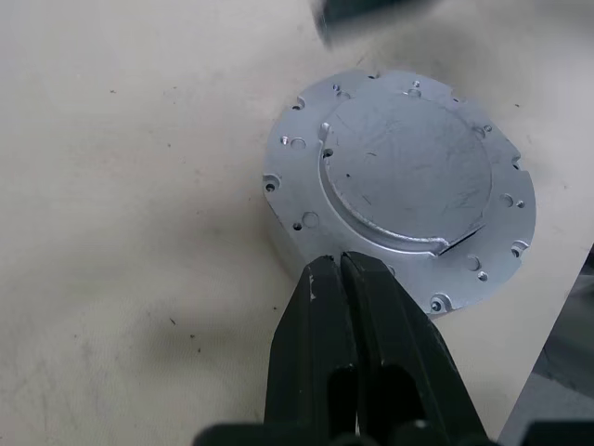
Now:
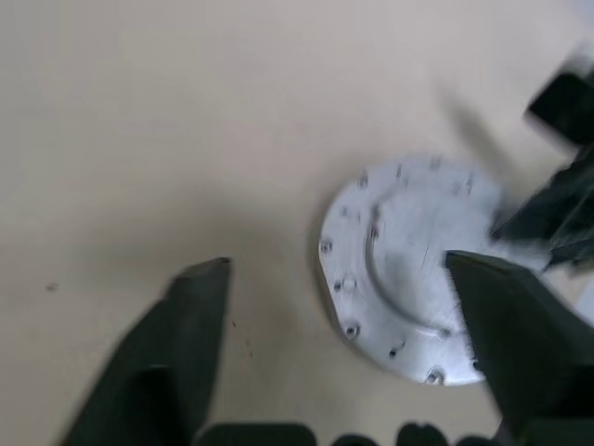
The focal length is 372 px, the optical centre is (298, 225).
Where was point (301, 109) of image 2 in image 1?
[198, 56]
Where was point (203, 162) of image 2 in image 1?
[83, 165]
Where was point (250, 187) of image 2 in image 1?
[147, 175]
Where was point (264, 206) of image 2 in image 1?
[170, 193]
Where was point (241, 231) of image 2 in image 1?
[144, 233]
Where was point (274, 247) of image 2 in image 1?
[189, 239]
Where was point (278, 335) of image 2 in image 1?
[213, 346]
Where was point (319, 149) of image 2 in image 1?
[231, 97]
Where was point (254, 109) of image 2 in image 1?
[137, 78]
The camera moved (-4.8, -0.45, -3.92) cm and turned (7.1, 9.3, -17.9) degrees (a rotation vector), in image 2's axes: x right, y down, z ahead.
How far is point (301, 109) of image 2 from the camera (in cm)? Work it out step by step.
Same point in image 1: (198, 56)
Lens distortion: small
Without the rotation = (198, 56) rotated by (-7.1, -9.3, 17.9) degrees = (189, 71)
Disparity in x = 189 - 301 = -112 px
Pixels from centre = 189 - 298 = -109 px
Depth = (focal length × move right - pixels from centre × move ahead) / disparity = (372 × (-4.8) - (-109) × (-3.92)) / (-112) = (-1785.6 - 427.28) / (-112) = -2212.88 / (-112) = 19.8 cm
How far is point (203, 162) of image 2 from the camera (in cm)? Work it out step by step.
Same point in image 1: (83, 165)
Lens distortion: small
Without the rotation = (83, 165) rotated by (-7.1, -9.3, 17.9) degrees = (27, 129)
Disparity in x = 27 - 203 = -176 px
Pixels from centre = 27 - 298 = -271 px
Depth = (focal length × move right - pixels from centre × move ahead) / disparity = (372 × (-4.8) - (-271) × (-3.92)) / (-176) = (-1785.6 - 1062.32) / (-176) = -2847.92 / (-176) = 16.2 cm
